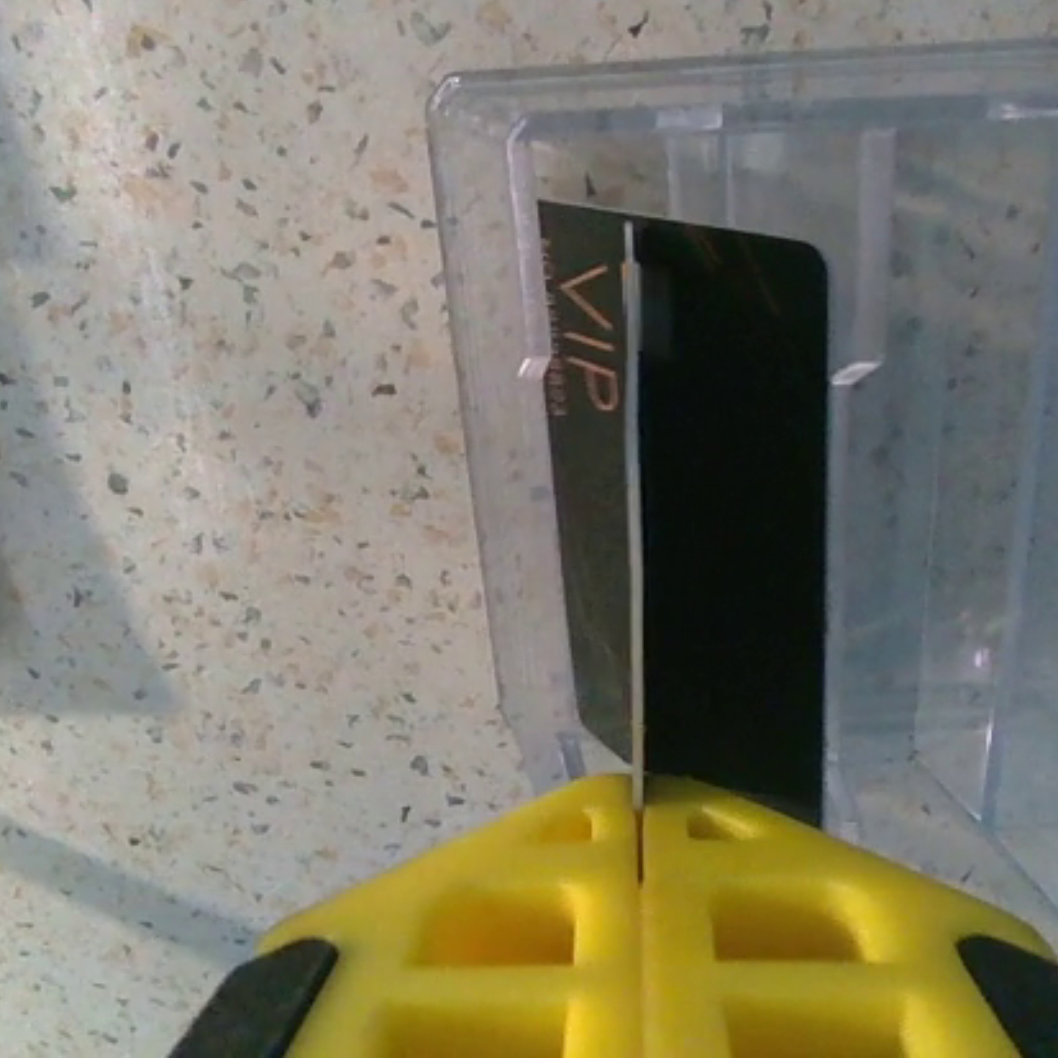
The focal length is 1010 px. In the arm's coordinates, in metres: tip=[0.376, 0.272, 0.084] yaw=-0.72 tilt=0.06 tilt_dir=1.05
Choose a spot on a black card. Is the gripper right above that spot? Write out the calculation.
Black card: at (726, 523)
Spot straight below the gripper: (643, 501)
Gap right in the image ≈ 0.007 m
Gap up in the image ≈ 0.026 m (measured parallel to the ground, though from here the point appears below the landing spot)
Image right, in the arm's axes = (cos(yaw), sin(yaw)) = (cos(-0.72), sin(-0.72)) = (0.752, -0.659)
Image up, in the arm's axes = (-sin(yaw), cos(yaw)) = (0.659, 0.752)
Move = gap right * image right + gap up * image up = 0.007 * (0.752, -0.659) + 0.026 * (0.659, 0.752) = (0.022, 0.015) m
Goal = tip + move = (0.376, 0.272) + (0.022, 0.015) = (0.398, 0.287) m
Length of the move = sqrt(0.022^2 + 0.015^2) = 0.027 m
Lined up (within 0.02 m)? 0.027 >= 0.02, so no
